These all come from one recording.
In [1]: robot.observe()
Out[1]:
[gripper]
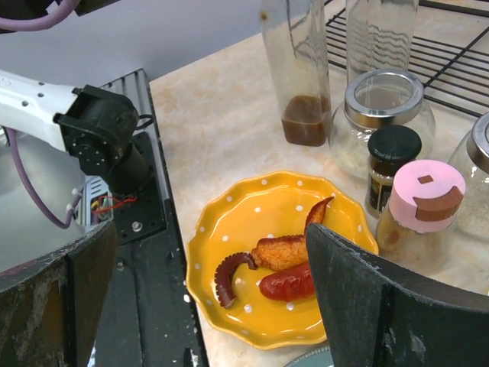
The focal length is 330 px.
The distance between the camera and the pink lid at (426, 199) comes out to 247mm.
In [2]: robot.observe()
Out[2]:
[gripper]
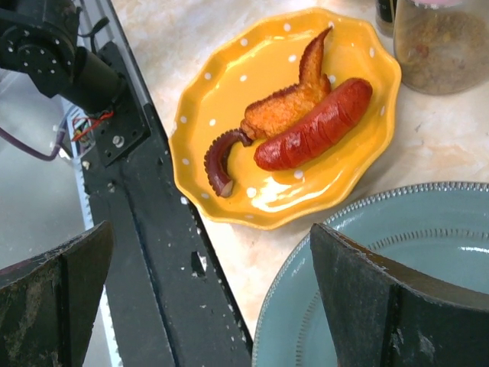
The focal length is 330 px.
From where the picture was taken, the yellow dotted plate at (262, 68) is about 308mm away.
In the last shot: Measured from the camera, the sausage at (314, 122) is 233mm away.
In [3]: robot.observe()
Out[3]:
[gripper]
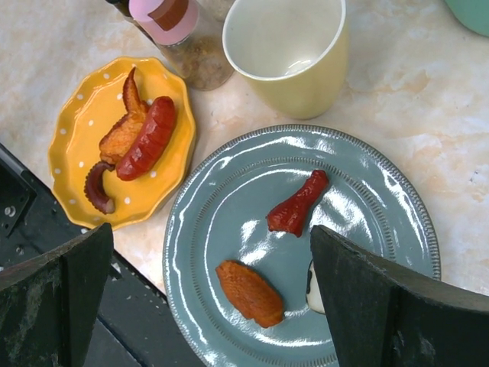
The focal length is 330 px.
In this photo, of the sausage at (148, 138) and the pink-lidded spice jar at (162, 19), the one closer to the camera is the pink-lidded spice jar.
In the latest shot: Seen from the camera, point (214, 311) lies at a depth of 287mm.
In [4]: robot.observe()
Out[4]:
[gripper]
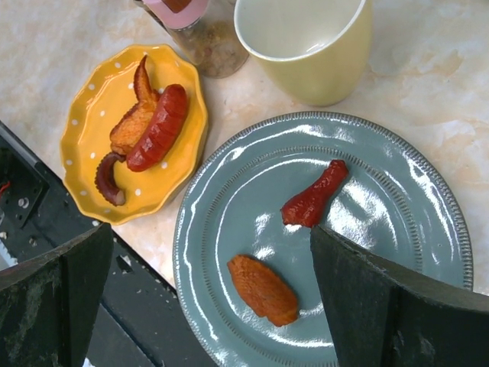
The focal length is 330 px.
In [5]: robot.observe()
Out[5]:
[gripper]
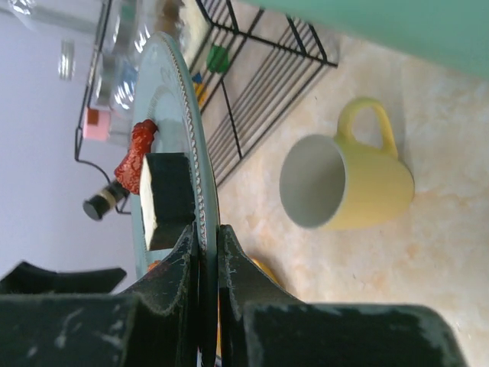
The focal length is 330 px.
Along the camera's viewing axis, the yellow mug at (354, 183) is 253mm out.
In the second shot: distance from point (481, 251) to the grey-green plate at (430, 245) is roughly 24mm
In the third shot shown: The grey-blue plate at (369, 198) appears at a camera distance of 262mm.
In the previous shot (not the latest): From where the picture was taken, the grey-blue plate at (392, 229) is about 243mm away.
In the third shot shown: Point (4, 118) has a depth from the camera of 456mm.
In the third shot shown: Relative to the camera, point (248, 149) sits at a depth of 298mm.
